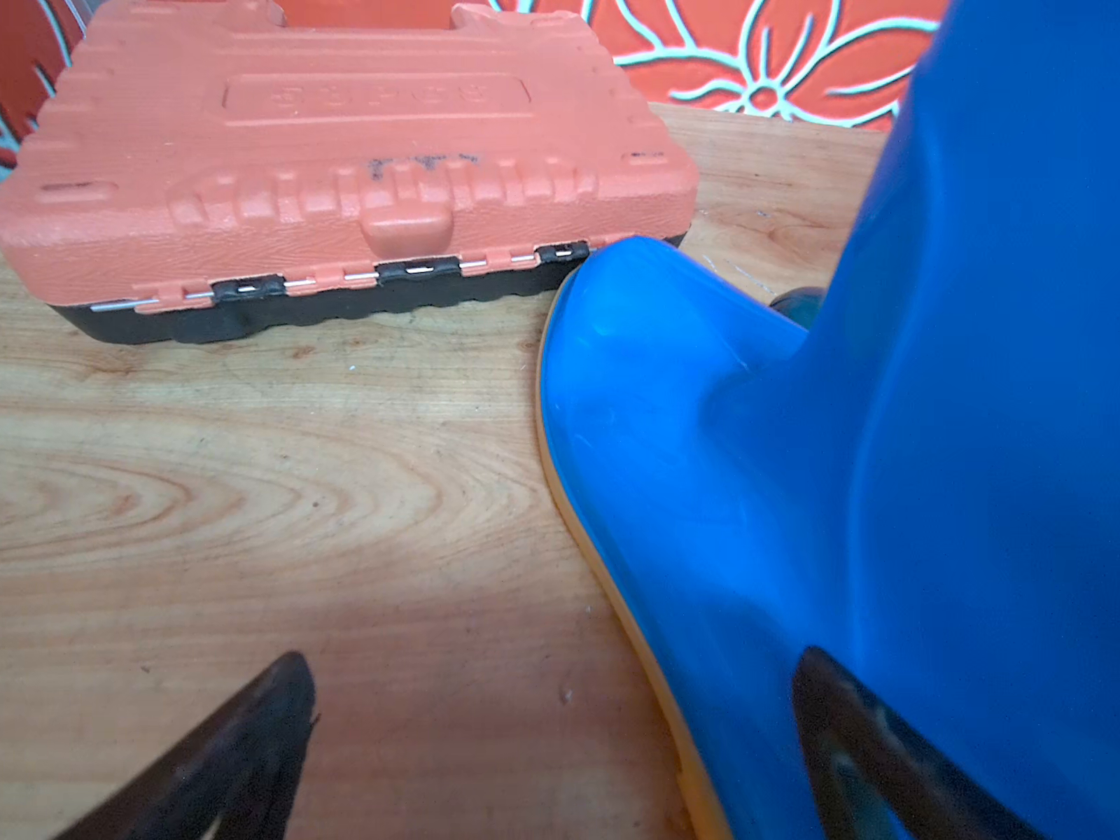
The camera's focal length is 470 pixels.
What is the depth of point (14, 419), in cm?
18.8
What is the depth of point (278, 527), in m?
0.18
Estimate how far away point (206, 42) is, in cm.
25.0
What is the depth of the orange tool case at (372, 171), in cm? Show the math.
Real size: about 27.7 cm
Opposite edges: (15, 171), (696, 171)
Size in the image = 696 - 15 = 681 px
Depth = focal length * real size / size in the image = 470 * 27.7 / 681 = 19.1 cm
